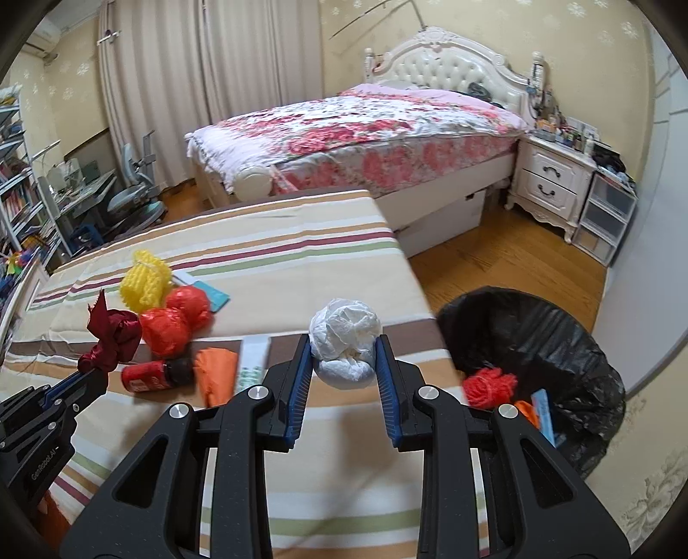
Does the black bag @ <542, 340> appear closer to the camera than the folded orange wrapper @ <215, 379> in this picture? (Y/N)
N.
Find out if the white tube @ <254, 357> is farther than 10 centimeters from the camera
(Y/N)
Y.
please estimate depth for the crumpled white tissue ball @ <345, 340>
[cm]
~11.0 centimeters.
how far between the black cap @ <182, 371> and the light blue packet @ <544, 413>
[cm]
~38.9 centimeters.
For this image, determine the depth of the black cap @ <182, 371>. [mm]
~161 millimeters.
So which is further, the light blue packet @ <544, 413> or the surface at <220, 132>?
The surface at <220, 132>.
